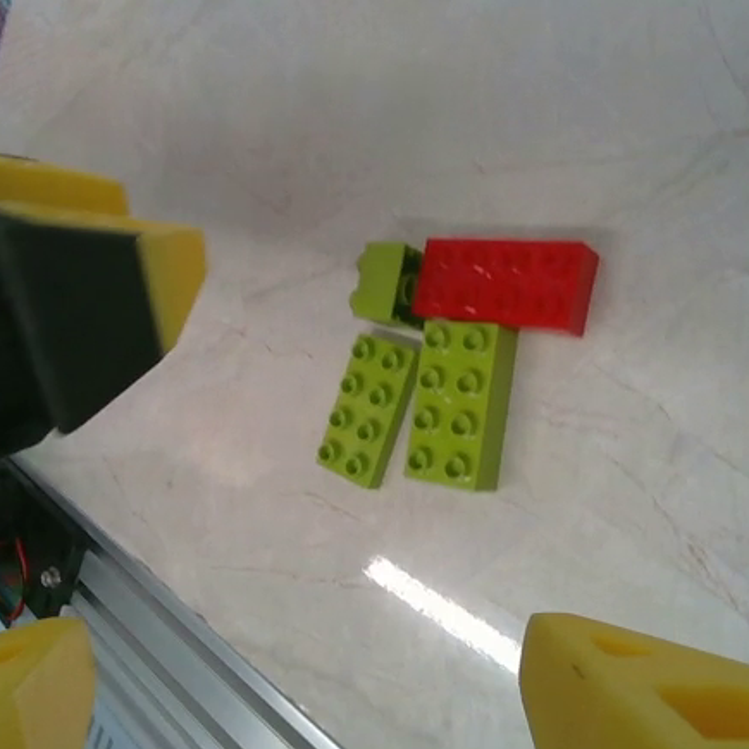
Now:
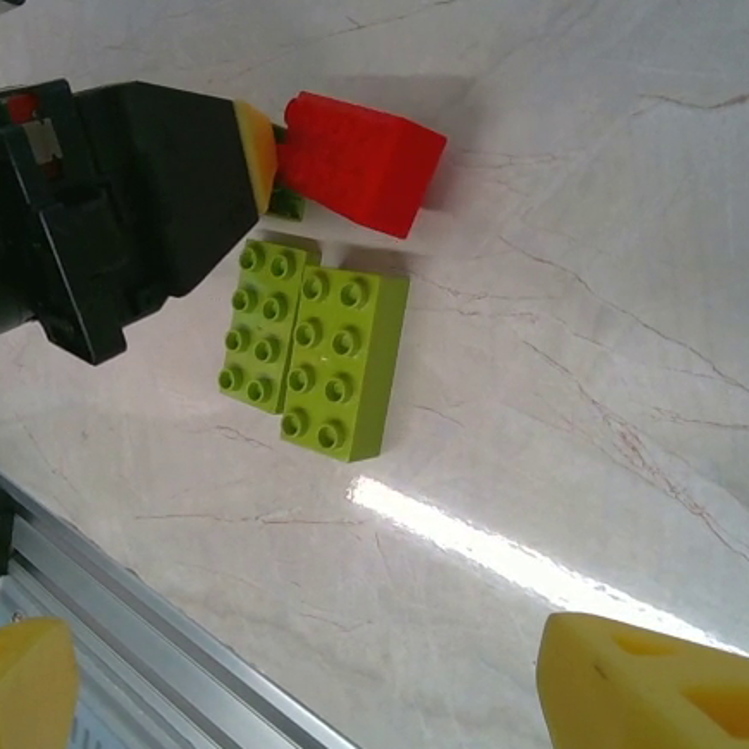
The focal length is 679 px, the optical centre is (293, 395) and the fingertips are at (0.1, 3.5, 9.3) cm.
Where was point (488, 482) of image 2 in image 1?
[561, 574]
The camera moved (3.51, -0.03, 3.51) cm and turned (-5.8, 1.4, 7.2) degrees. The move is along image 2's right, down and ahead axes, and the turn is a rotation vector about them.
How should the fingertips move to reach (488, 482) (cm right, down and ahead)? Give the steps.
Same point in image 1: (561, 574)
Lens distortion: small
With the camera's turn undone = (561, 574) rotated by (5.8, -1.4, -7.2) degrees = (553, 468)
Parallax in x = 553 - 488 = 65 px
Pixels from centre = 553 - 293 = 260 px
Depth = (focal length * move right - pixels from centre * move ahead) / parallax = (679 * 3.51 - 260 * 3.51) / 65 = (2383.29 - 912.6) / 65 = 1470.69 / 65 = 22.6 cm
Right of the camera = (x - centre x) * depth / focal length = (488 - 293) * 22.6 / 679 = 6.5 cm
Down from the camera = (y - centre y) * depth / focal length = (482 - 395) * 22.6 / 679 = 2.9 cm
From the fingertips = (right, down, depth) - fingertips = (6.5, 2.9, 22.6) - (0.1, 3.5, 9.3) = (6.4, -0.6, 13.3) cm
Would closing now pinch that exact spot? no
